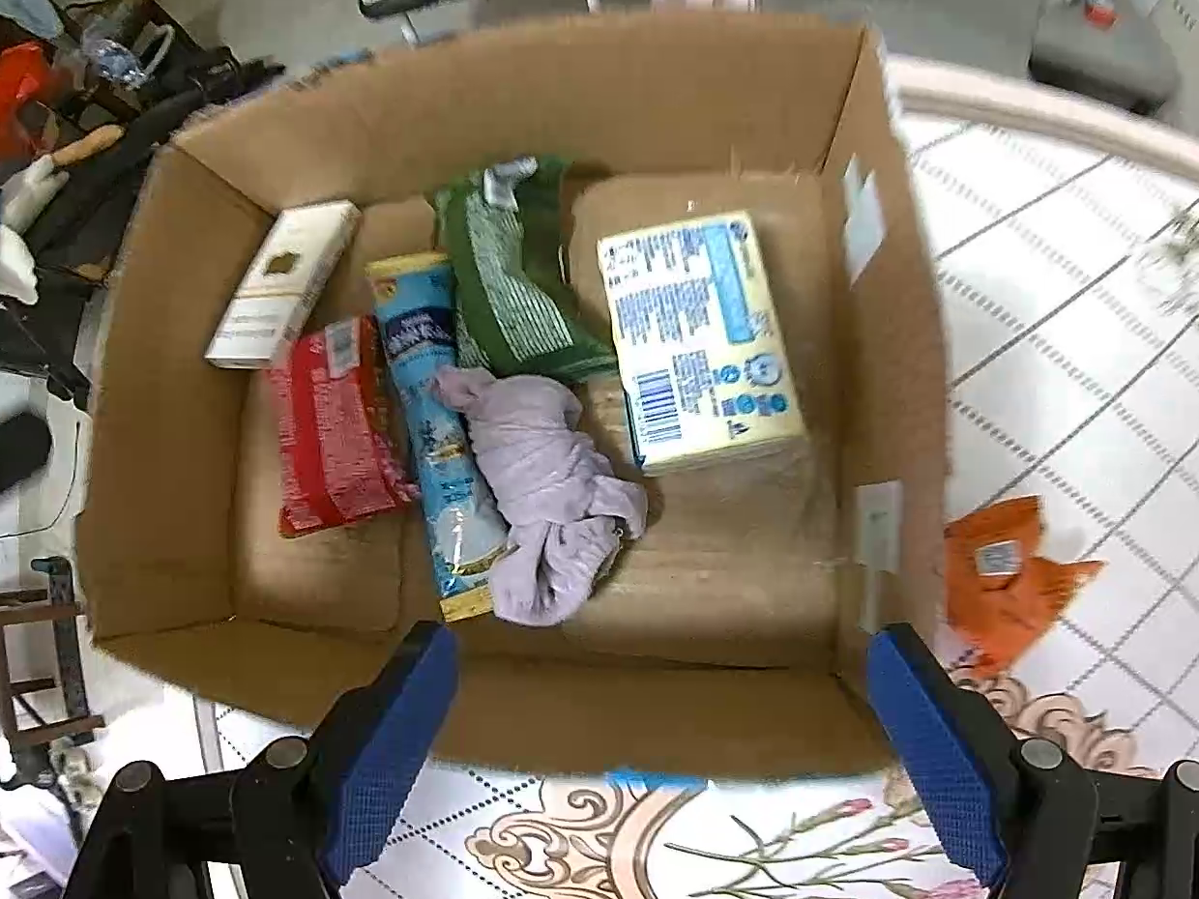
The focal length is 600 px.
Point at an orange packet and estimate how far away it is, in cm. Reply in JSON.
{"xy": [1005, 577], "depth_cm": 20.4}
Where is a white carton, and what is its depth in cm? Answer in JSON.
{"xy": [284, 282], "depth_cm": 25.0}
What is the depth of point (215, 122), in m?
0.186
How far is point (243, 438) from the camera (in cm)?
27.2
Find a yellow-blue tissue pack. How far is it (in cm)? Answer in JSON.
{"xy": [700, 340], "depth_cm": 20.9}
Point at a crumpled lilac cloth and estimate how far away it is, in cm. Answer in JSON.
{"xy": [550, 480], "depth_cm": 22.4}
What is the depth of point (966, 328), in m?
0.256
